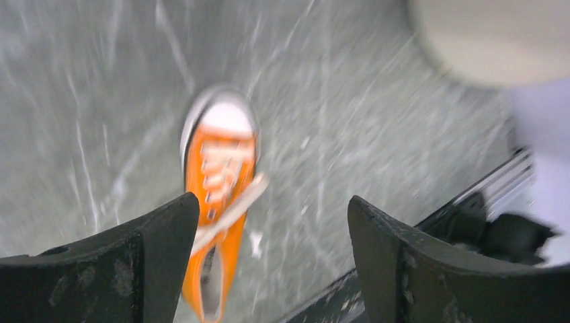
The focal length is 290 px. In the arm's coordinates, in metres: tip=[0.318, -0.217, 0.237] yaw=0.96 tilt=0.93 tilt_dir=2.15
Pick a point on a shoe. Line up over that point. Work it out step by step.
Shoe: pixel (218, 175)
Spot straight below the gripper: (206, 172)
Gap right in the picture ≈ 0.013 m
Gap up in the picture ≈ -0.003 m
Picture right, in the arm's axes = (cos(yaw), sin(yaw)) = (cos(0.96), sin(0.96)) = (0.574, 0.819)
Picture up, in the arm's axes = (-sin(yaw), cos(yaw)) = (-0.819, 0.574)
Move = gap right × picture right + gap up × picture up = 0.013 × (0.574, 0.819) + (-0.003) × (-0.819, 0.574) = (0.010, 0.009) m
Goal = tip + move = (0.318, -0.217) + (0.010, 0.009) = (0.328, -0.208) m
Distance to move = √(0.010² + 0.009²) = 0.013 m
Lined up to begin with (within 0.02 m)? 0.013 < 0.02, so yes
